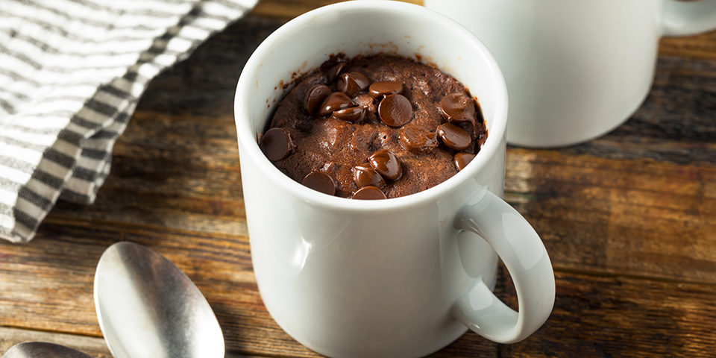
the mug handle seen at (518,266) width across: 1.2 inches
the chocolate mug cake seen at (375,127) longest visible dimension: 3.1 inches
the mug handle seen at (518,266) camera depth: 11.9 inches
